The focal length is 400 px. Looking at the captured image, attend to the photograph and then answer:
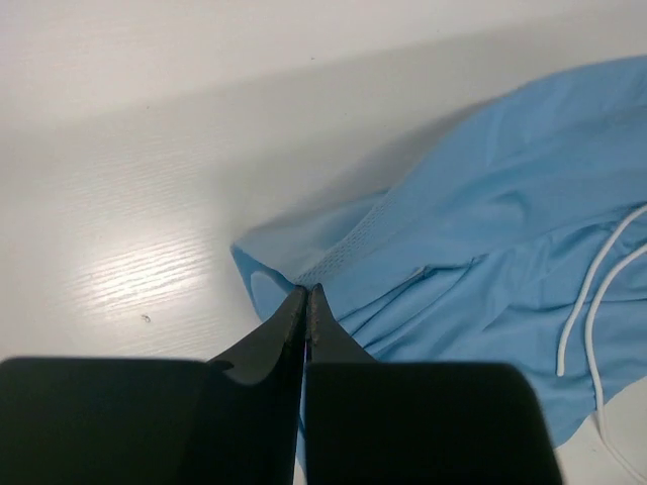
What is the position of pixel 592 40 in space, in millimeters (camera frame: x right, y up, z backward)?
(279, 213, -407)

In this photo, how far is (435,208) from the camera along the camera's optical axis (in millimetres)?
322

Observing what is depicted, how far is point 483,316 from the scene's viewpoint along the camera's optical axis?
1.207 ft

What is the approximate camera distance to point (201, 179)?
32.9 centimetres

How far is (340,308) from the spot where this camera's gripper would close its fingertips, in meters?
0.18

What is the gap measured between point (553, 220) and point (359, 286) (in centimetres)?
19.8

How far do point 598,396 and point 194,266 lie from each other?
42.8cm

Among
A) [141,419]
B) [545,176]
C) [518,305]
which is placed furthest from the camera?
[518,305]

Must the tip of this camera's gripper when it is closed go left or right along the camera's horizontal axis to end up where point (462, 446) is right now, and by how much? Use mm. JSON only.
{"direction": "right", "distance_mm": 17}

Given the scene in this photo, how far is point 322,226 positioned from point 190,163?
0.401 feet

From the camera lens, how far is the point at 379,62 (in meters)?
0.36

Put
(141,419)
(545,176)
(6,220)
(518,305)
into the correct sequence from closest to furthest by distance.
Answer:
1. (141,419)
2. (6,220)
3. (545,176)
4. (518,305)

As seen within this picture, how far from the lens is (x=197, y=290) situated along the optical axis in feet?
1.08

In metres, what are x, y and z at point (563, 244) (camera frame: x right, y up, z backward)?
(0.236, 0.002, -0.387)

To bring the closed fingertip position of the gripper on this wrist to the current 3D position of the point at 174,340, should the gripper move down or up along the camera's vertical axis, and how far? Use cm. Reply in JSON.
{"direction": "down", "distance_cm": 6.1}

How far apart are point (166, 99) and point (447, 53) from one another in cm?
25.8

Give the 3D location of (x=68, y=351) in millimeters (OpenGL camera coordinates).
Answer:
(-202, -83, -311)

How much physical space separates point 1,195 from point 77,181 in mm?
53

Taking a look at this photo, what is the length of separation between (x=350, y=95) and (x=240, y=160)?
0.376 ft

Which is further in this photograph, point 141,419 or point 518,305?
point 518,305

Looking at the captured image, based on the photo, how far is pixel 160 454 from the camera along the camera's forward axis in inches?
1.16

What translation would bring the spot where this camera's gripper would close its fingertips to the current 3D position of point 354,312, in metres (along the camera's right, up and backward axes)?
(0.032, -0.040, -0.190)

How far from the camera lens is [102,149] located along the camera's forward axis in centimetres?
31.2

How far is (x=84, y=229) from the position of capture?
310 millimetres

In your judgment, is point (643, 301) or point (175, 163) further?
point (643, 301)

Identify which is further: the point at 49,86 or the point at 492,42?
the point at 492,42

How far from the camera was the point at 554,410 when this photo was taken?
1.327ft
